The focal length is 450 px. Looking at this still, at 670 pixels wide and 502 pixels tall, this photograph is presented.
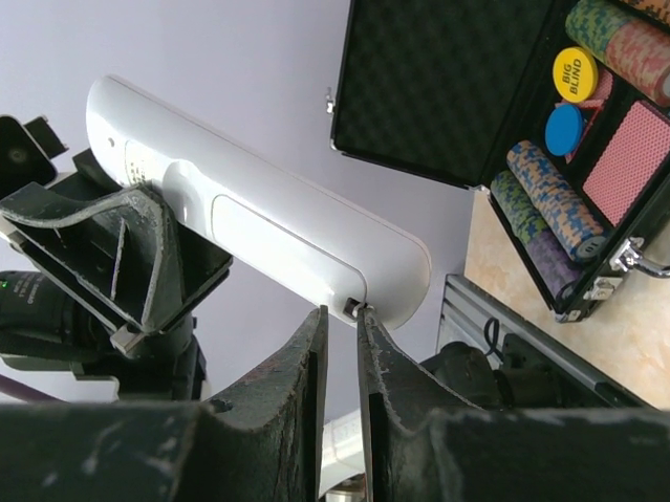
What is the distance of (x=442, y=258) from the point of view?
0.76 metres

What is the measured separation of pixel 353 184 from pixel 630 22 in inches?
16.64

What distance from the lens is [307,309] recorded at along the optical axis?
74.2cm

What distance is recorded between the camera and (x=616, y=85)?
1.233 feet

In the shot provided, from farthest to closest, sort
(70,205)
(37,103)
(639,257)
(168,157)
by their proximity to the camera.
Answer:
(37,103) → (639,257) → (70,205) → (168,157)

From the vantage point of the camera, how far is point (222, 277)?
24.9 centimetres

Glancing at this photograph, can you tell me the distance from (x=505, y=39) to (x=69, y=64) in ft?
1.80

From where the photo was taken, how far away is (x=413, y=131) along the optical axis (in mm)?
554

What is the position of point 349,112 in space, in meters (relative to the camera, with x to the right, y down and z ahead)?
(0.018, -0.169, 0.556)

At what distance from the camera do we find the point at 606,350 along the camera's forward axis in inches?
16.09

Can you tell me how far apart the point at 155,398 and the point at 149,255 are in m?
0.18

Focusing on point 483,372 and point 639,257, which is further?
point 483,372

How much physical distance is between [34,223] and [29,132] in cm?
8.3

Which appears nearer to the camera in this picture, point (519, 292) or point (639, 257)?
point (639, 257)

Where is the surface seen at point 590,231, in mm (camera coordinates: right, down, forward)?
(222, -17, 383)

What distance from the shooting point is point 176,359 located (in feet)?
1.11

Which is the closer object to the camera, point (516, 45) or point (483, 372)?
point (483, 372)

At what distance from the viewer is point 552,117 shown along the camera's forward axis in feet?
1.49

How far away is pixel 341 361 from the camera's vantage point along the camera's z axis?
2.549 ft

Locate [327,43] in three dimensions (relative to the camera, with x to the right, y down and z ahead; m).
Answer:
(-0.010, -0.297, 0.651)

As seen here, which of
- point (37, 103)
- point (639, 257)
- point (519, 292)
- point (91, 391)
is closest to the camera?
point (639, 257)

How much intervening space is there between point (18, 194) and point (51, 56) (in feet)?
1.60

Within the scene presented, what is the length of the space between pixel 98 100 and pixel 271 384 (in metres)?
0.13
